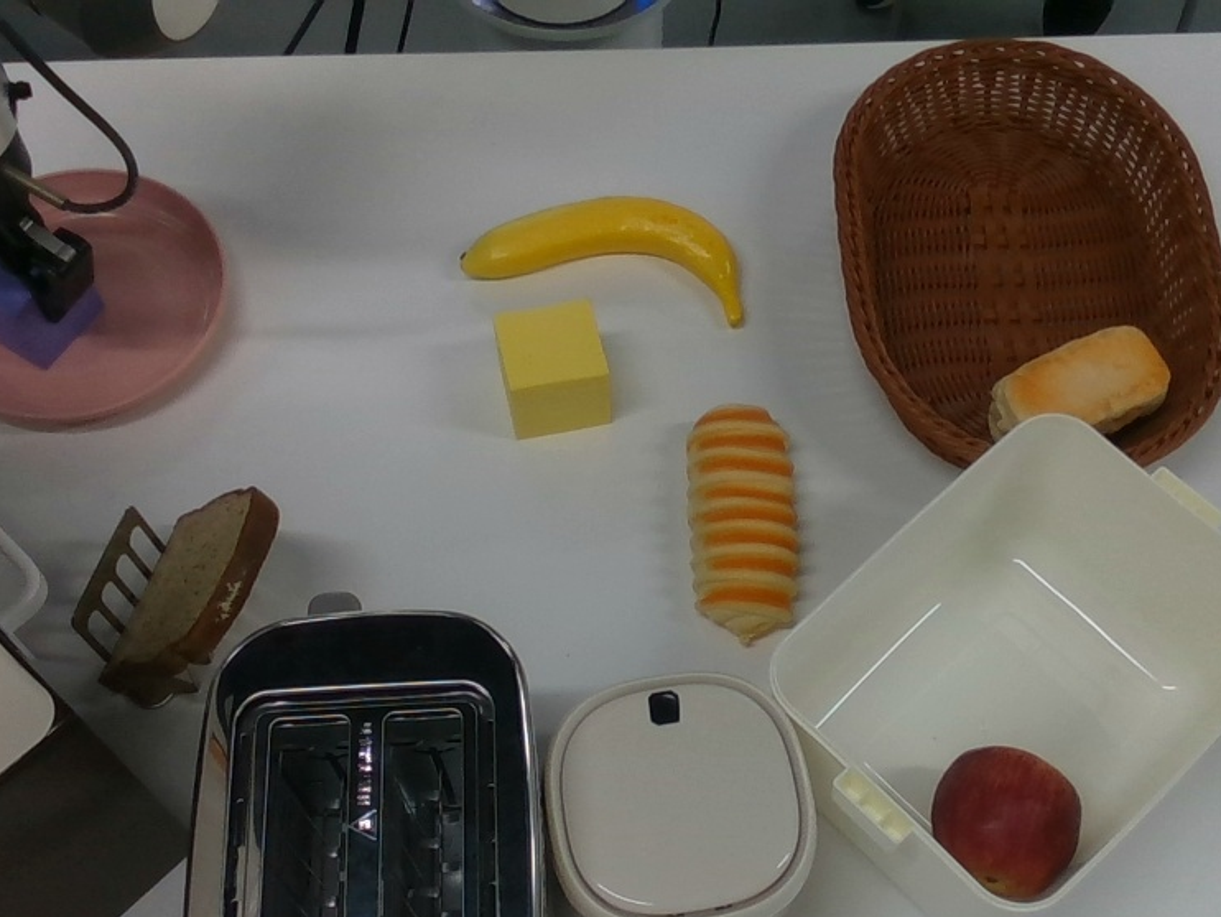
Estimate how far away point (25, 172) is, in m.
0.826
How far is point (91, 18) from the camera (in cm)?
69.1
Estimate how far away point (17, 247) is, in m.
0.859
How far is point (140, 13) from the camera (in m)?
0.694
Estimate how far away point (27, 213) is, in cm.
84.0
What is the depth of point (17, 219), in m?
0.836
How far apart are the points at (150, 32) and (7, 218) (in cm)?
18.3
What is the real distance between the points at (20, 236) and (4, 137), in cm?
8.1
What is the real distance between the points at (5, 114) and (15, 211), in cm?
7.3
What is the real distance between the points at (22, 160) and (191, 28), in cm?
16.0
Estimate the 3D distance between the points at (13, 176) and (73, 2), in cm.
15.8
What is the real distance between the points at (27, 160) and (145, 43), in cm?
15.6
